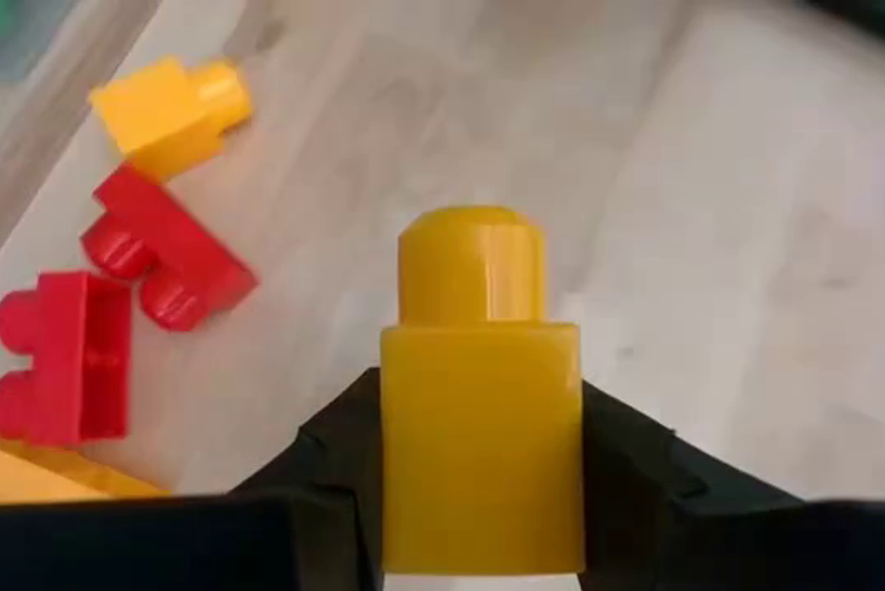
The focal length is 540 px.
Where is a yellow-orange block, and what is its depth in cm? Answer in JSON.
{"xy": [169, 106], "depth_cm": 22.0}
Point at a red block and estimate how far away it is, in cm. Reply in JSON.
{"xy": [63, 321], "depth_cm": 19.5}
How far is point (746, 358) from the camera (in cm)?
25.7
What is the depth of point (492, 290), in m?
0.085
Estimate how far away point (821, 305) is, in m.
0.267
